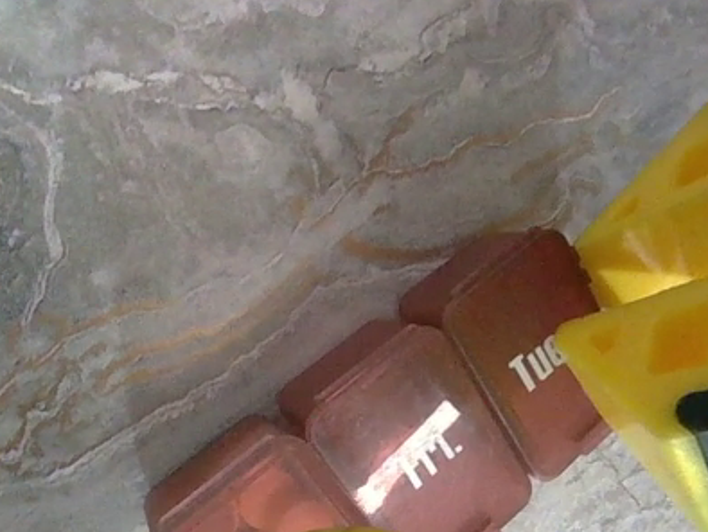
Please tell me the depth of the spot at pixel 683,354 as seen from the camera. 9.8 centimeters
Is the spot at pixel 396,351 at less than 20 centimeters from the camera? Return a boolean. true
How far off is the spot at pixel 320,505 from whoever took this picture? 10.6 centimeters
So how far away from us is the spot at pixel 248,144 in this picture? 12.4 centimeters
Distance from the spot at pixel 676,218 to the spot at pixel 417,374? 4.9 centimeters
the camera and the spot at pixel 676,218 less than 6 centimeters apart? Return a boolean. false
Depth estimate for the spot at pixel 417,374, please. 11.5 centimeters
Is the spot at pixel 327,349 nearer than 8 centimeters to the camera or not? Return a boolean. false
